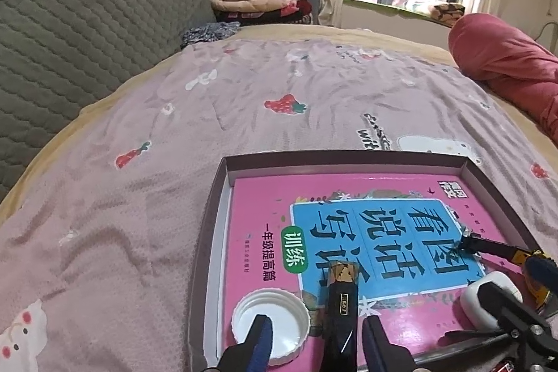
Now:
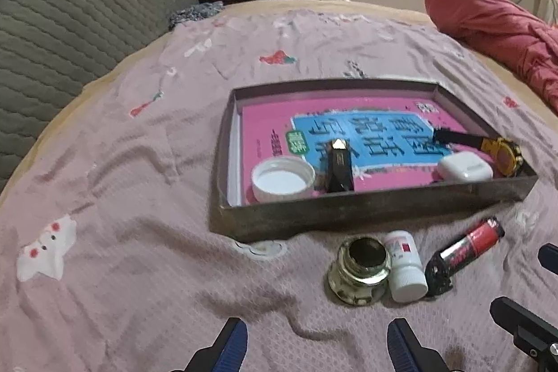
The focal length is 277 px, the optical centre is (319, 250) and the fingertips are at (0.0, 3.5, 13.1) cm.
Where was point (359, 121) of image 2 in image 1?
[373, 217]
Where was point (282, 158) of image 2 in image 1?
[272, 286]
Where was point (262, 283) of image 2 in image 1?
out of view
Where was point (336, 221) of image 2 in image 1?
out of view
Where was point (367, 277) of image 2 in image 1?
out of view
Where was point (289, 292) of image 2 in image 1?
out of view
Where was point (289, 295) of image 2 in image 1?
out of view
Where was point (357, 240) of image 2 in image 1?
out of view
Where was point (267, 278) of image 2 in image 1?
out of view
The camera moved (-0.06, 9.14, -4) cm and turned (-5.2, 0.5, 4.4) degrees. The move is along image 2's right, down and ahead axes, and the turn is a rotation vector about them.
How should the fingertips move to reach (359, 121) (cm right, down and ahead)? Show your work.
In image 1: (373, 217)
Lens distortion: too large to triangulate
Depth ≈ 29.6 cm
Right of the camera ≈ 4.6 cm
Down from the camera ≈ -15.1 cm
From the fingertips = (right, down, depth) − fingertips = (4.6, -15.1, 29.6) − (0.0, 3.5, 13.1) = (4.6, -18.6, 16.5) cm
Would the fingertips close on that exact spot? no
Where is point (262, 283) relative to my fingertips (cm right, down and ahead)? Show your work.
In image 1: out of view, so can't triangulate
Depth ≈ 16.4 cm
Right of the camera = (x − centre x) × depth / focal length = (262 − 319) × 16.4 / 277 = -3.4 cm
Down from the camera = (y − centre y) × depth / focal length = (283 − 250) × 16.4 / 277 = 2.0 cm
From the fingertips = (right, down, depth) − fingertips = (-3.4, 2.0, 16.4) − (0.0, 3.5, 13.1) = (-3.4, -1.5, 3.3) cm
Would the fingertips close on that exact spot? no
